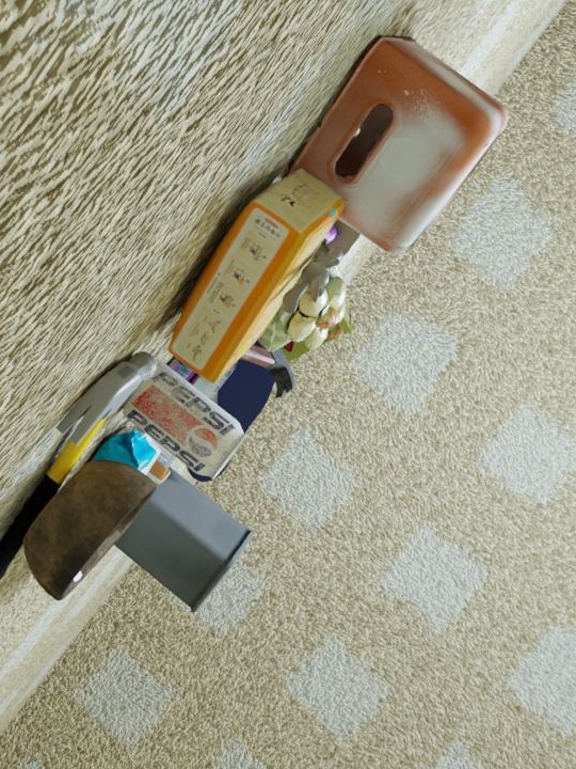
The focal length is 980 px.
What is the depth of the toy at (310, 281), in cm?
100.6
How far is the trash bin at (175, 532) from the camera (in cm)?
141.1
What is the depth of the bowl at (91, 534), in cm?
104.6
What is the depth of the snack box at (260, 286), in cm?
101.7
